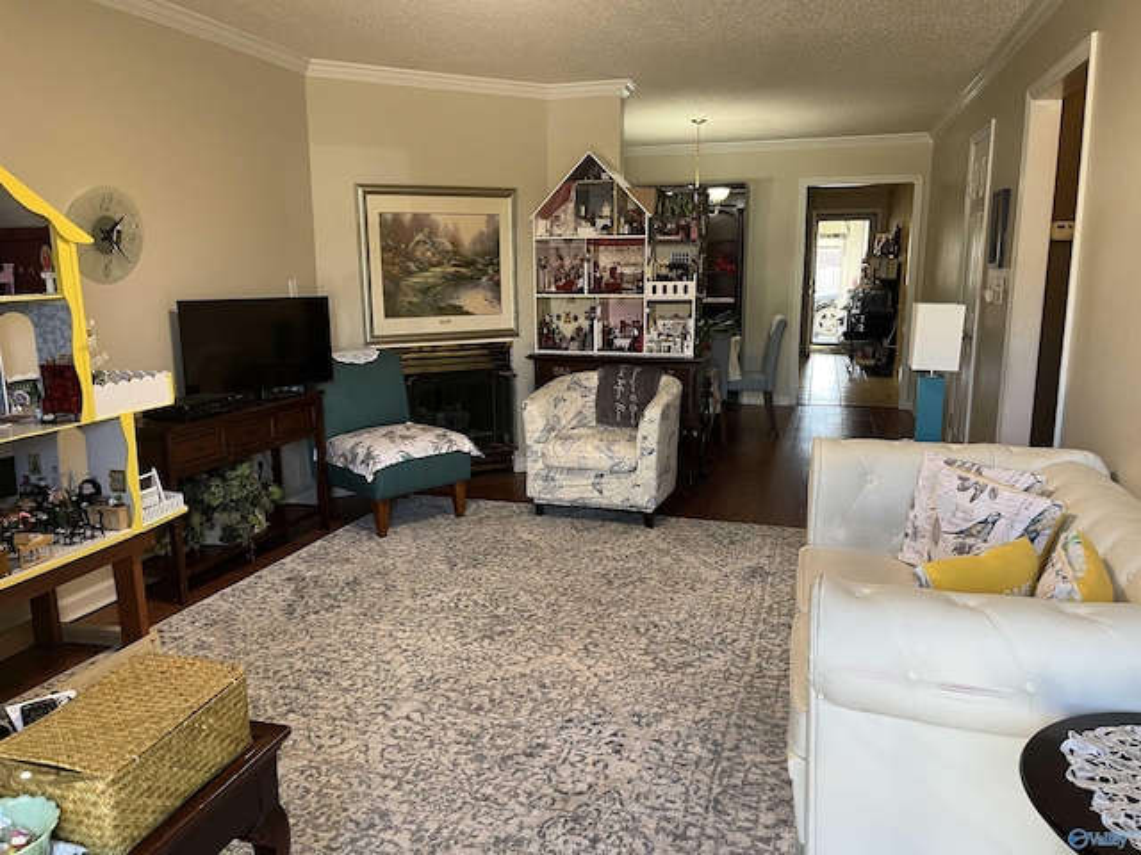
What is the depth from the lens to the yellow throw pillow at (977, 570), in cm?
190.0
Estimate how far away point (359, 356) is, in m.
4.867
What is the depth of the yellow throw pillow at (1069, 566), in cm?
178.7
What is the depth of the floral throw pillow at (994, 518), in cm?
235.7
